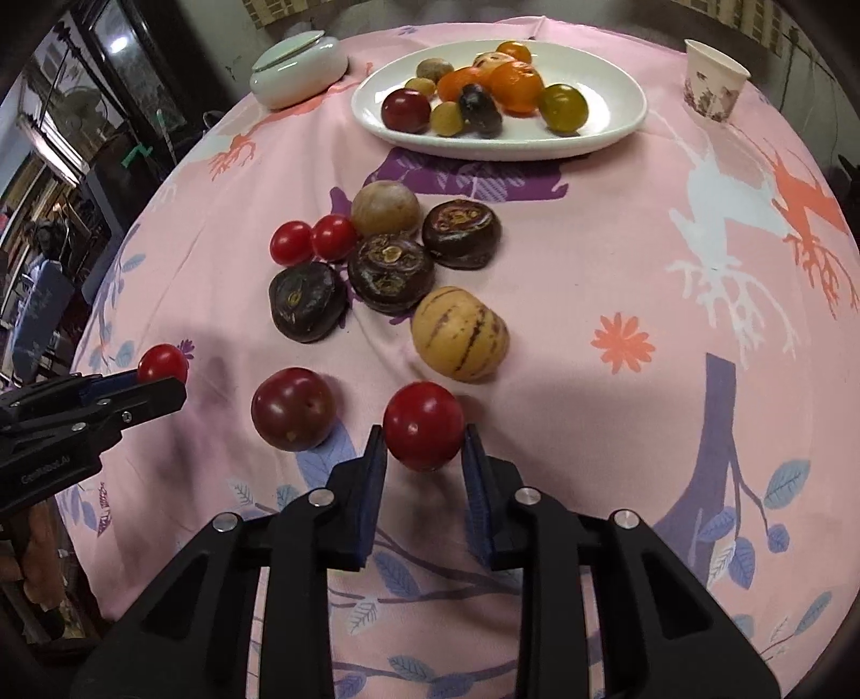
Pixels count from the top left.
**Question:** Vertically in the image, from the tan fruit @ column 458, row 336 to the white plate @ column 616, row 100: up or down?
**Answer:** up

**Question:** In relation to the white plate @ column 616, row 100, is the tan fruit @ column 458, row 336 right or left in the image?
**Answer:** left

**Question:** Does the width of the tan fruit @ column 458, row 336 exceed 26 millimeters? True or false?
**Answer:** true

